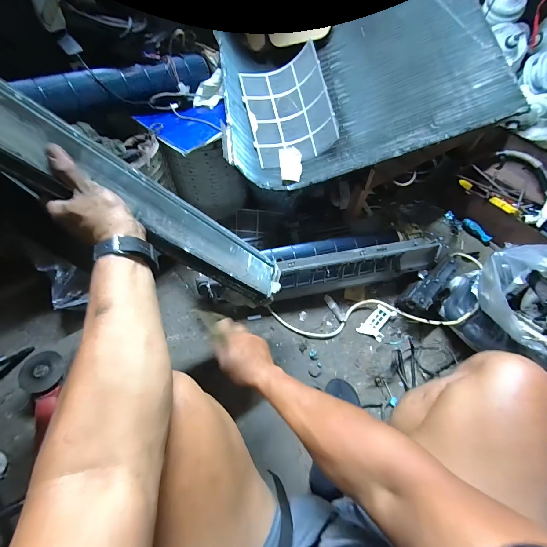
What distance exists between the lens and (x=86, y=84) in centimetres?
60.8

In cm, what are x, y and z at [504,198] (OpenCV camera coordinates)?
(80.5, -26.0, 95.7)

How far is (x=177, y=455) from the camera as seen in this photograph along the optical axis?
0.926 ft

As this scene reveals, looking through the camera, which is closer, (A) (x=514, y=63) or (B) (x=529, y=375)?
(B) (x=529, y=375)

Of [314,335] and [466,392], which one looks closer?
[466,392]

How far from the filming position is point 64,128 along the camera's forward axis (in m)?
0.349

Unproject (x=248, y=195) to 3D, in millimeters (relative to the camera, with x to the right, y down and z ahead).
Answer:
(-91, -279, 986)

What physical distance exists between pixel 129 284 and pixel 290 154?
0.612 meters

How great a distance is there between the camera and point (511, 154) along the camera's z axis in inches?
38.70

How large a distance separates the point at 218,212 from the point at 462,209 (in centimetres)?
91.0

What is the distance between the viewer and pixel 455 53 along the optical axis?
2.128 ft

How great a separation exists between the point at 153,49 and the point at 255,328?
0.777 metres

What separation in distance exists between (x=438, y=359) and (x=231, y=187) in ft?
2.706

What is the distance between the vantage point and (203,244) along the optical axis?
1.557 ft

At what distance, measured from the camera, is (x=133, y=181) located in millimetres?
396

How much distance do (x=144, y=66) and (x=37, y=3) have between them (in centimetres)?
20.0

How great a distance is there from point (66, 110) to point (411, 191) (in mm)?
1123

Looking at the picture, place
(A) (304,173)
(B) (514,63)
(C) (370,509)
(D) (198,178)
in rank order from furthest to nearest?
(B) (514,63), (D) (198,178), (A) (304,173), (C) (370,509)

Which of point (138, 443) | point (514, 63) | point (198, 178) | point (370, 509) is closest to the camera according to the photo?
point (138, 443)

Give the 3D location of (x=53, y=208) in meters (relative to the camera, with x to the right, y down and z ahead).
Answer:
(-0.257, -0.076, 0.321)

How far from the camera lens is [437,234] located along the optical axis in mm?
1023

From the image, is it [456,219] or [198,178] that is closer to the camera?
[198,178]

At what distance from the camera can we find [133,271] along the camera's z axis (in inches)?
12.36
